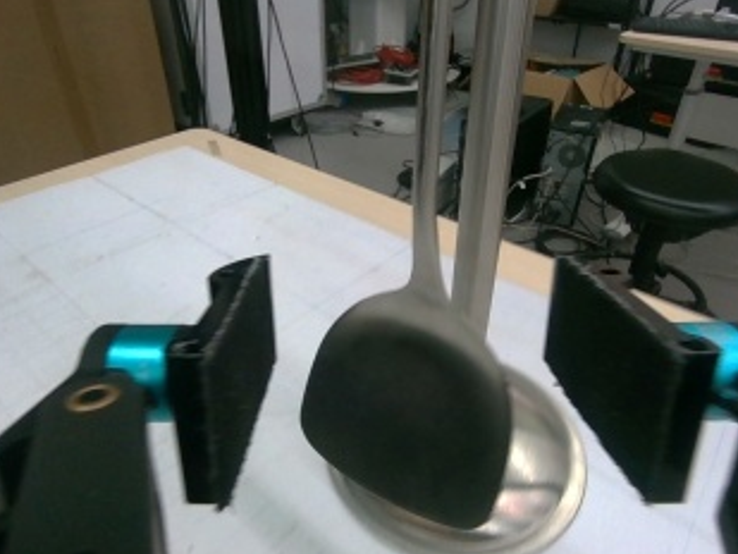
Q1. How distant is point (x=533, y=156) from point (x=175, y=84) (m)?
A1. 1.393

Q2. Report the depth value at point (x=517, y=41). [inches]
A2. 8.0

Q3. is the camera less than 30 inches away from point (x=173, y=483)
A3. Yes

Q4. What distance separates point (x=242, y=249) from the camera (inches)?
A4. 18.9

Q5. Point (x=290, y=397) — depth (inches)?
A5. 13.1

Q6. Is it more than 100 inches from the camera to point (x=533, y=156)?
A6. No

